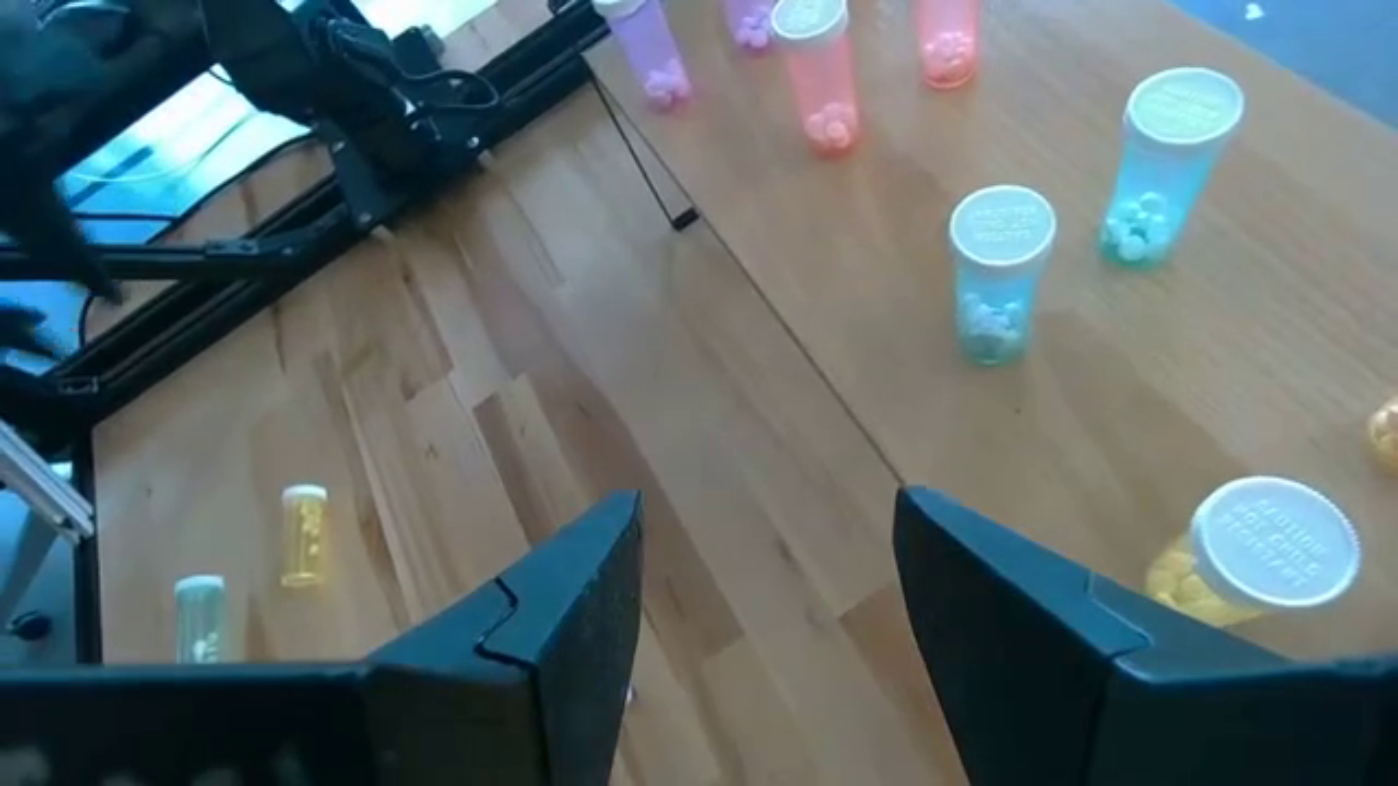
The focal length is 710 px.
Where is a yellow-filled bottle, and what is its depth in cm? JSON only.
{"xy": [1252, 553], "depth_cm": 13.9}
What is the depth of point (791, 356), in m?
0.428
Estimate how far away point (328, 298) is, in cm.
57.7
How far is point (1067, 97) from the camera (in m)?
0.274
